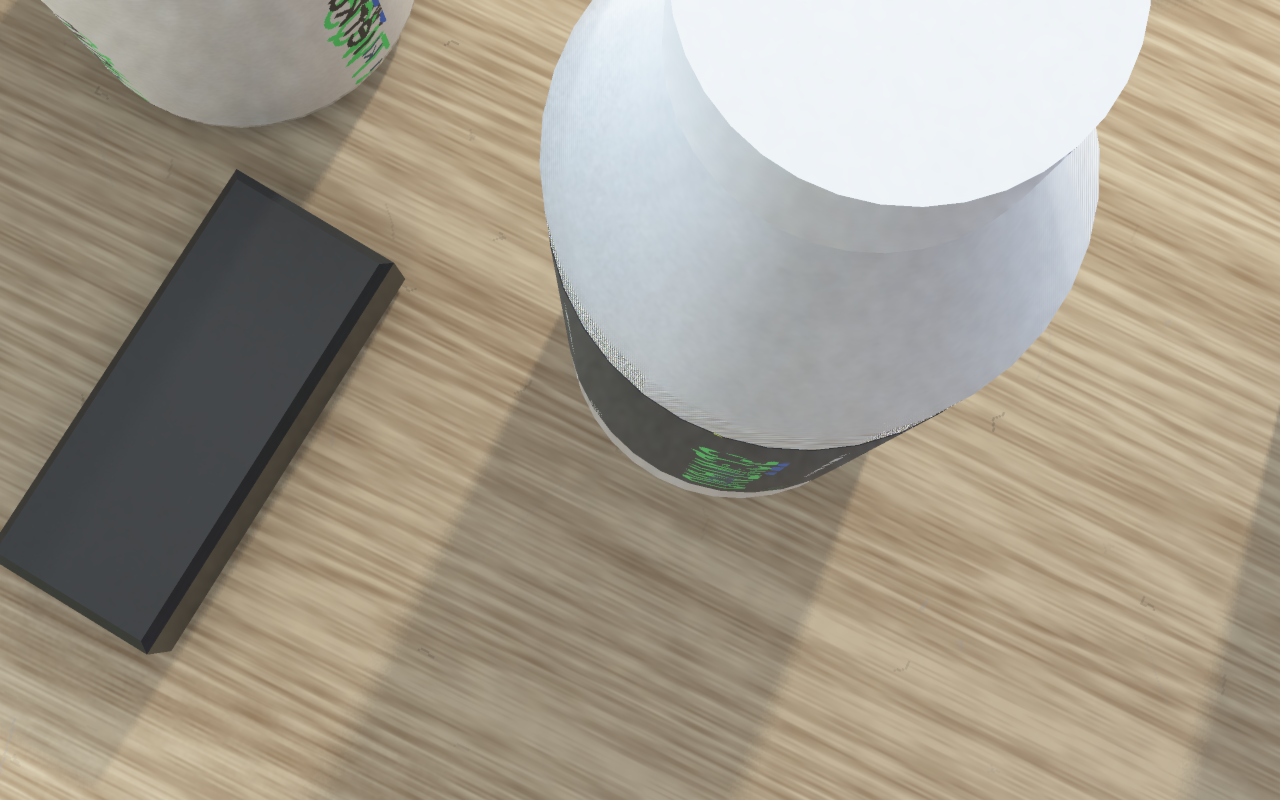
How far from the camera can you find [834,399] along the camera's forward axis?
0.127 m

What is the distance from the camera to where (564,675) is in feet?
0.729

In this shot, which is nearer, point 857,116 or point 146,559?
point 857,116

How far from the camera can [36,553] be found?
0.685 feet

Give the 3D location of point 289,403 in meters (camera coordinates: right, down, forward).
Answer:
(-0.049, 0.000, 0.212)

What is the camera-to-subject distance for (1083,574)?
22.5 cm

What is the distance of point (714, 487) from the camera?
207mm

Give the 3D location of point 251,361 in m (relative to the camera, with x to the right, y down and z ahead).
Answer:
(-0.054, -0.005, 0.213)

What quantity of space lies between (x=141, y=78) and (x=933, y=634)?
0.138m

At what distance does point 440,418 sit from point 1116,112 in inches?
4.46

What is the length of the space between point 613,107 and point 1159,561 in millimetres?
140

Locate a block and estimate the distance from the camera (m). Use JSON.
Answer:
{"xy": [198, 415], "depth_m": 0.212}

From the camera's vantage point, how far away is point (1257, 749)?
0.730 feet

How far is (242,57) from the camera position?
0.200 meters

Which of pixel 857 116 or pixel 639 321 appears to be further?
pixel 639 321

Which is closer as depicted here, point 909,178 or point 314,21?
point 909,178

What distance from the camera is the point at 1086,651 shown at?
0.735 feet

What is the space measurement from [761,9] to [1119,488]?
152 mm
